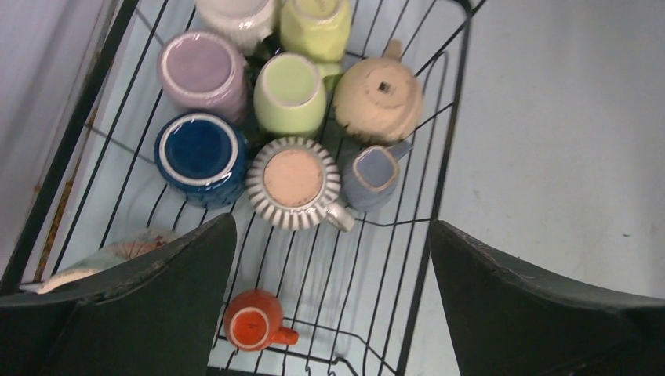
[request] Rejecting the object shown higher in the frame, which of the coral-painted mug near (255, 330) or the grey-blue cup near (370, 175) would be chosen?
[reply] the coral-painted mug
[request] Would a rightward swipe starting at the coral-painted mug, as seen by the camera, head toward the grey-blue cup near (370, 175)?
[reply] yes
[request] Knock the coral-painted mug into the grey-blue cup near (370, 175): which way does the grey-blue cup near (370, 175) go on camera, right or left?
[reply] right
